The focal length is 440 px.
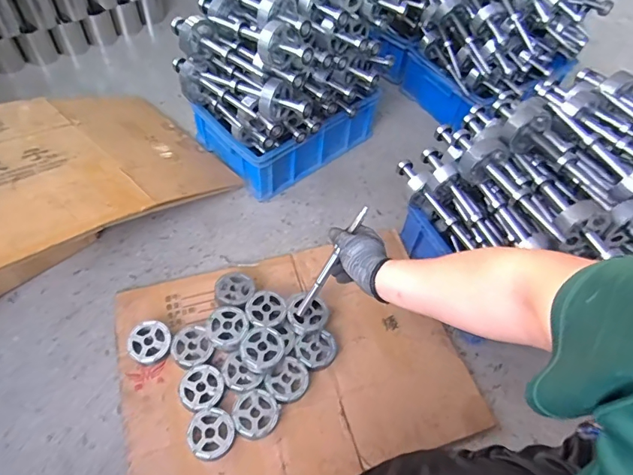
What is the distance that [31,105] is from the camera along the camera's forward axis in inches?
39.62

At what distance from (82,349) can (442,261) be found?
700 millimetres

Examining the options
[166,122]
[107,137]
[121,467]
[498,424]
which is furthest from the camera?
[166,122]

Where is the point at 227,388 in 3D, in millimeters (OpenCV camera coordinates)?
(-159, 271, 788)

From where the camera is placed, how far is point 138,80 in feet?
5.096

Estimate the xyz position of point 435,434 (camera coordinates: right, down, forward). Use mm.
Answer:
(210, 347, 778)

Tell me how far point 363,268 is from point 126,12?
1285 millimetres

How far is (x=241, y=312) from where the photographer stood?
83.4 cm

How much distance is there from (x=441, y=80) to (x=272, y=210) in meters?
0.591

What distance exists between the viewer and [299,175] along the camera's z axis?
44.19 inches

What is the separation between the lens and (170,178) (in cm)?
95.5

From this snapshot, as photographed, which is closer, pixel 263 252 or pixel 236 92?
pixel 236 92

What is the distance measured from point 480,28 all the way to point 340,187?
50.2cm

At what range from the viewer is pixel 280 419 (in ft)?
2.533

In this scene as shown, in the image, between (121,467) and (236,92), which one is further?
(236,92)

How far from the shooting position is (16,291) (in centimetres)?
89.8

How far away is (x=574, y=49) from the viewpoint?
1.201 meters

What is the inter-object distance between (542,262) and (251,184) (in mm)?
762

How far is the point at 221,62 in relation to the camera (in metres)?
0.914

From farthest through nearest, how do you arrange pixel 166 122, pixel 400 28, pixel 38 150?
pixel 400 28 → pixel 166 122 → pixel 38 150

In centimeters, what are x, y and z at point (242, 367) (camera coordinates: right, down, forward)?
(-13.7, 23.8, 80.7)

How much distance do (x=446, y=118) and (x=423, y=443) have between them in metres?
0.903
